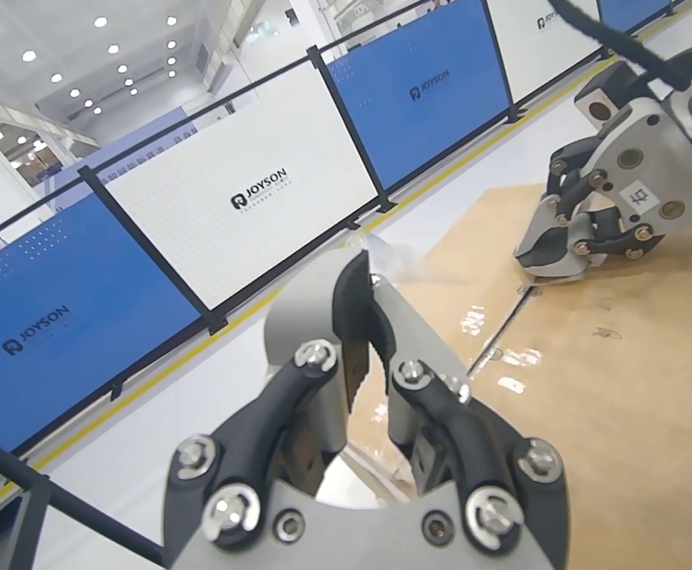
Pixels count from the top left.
The photo places the surface at 152,370 at a depth of 2.26 m.
The z-distance from the camera to the surface at 340,53 is 2.25 m.
Along the camera's viewing axis, the surface at 187,220 is 2.14 m out.
The surface at 394,44 lies at roughly 2.34 m from the camera.
Along the viewing axis, the surface at 208,151 lies beyond the surface at 50,500 by 1.62 m.
Relative to the camera, the surface at 183,254 sits at a depth of 2.18 m.
From the surface at 187,220 to the surface at 208,151 it is 0.43 m.
